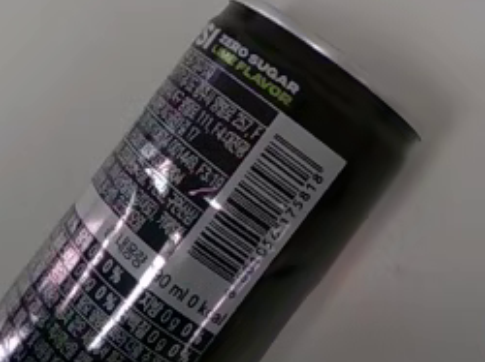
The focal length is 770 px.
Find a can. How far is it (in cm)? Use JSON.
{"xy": [185, 262], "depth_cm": 14.3}
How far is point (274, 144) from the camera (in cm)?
14.3
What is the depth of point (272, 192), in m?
0.143
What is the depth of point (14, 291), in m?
0.161
